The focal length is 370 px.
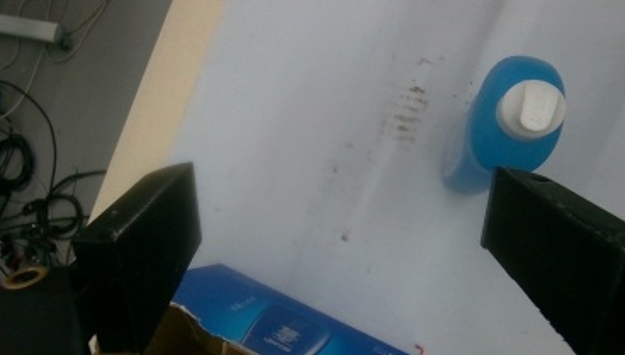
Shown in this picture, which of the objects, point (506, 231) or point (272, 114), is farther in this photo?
point (272, 114)

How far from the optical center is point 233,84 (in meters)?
0.455

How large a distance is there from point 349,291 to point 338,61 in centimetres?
26.0

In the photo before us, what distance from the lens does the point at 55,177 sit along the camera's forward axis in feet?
4.365

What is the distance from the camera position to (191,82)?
0.491m

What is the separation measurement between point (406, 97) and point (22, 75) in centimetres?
162.0

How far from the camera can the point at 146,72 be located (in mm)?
510

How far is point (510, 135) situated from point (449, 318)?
23.5cm

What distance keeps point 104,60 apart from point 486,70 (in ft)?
4.501

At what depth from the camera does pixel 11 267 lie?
4.357ft

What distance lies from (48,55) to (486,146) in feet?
5.497

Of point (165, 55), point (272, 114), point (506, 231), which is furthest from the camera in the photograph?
point (165, 55)

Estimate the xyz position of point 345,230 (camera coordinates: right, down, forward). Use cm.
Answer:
(3.6, 5.8, 41.0)

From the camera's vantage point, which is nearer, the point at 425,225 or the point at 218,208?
the point at 425,225

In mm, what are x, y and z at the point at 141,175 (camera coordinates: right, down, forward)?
(-232, -2, 494)

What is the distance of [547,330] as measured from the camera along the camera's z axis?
0.362 metres

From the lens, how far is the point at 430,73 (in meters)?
0.406

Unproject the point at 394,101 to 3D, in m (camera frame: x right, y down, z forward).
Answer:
(0.091, -0.085, 0.411)

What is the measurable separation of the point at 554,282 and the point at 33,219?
1662 mm

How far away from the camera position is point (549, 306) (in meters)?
0.079

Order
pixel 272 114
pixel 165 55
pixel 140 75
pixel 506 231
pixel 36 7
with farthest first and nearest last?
pixel 36 7 → pixel 140 75 → pixel 165 55 → pixel 272 114 → pixel 506 231

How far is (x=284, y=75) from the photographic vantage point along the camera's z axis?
44.2cm
